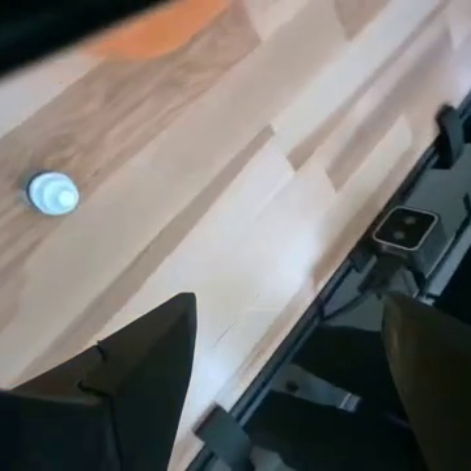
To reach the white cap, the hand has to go left.
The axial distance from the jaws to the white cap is 2.9 inches.
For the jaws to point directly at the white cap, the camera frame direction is up.
